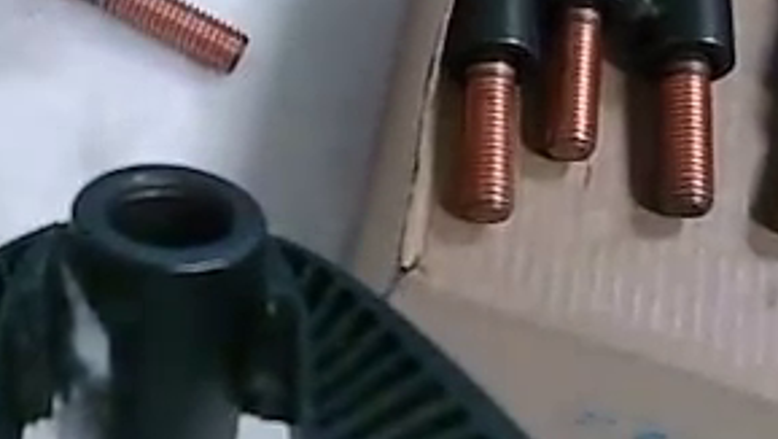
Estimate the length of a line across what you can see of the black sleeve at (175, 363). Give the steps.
True size ≈ 1.9 cm
Edge pixels: (68, 341), (247, 379)
Size in the image = √((247 - 68)² + (379 - 341)²) = 183 px
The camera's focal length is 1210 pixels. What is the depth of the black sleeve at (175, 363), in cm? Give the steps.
Distance = focal length · true size / size in the image = 1210 · 1.9 / 183 = 12.6 cm
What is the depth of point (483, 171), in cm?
22.4
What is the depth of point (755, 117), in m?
0.248
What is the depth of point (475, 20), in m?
0.234
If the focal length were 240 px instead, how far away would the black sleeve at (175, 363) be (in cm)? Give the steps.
Distance = focal length · true size / size in the image = 240 · 1.9 / 183 = 2.5 cm
